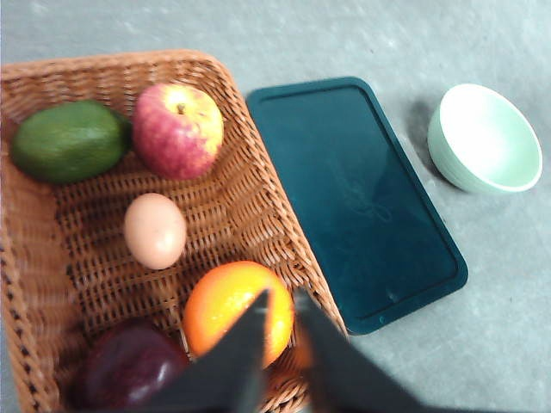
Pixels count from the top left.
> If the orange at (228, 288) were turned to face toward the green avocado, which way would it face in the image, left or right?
left
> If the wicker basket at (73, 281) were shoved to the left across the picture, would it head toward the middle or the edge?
the edge
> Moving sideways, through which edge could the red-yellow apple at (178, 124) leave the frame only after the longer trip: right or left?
right
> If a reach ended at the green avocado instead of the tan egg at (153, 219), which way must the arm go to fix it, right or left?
right
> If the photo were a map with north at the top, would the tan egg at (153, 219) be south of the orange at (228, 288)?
no
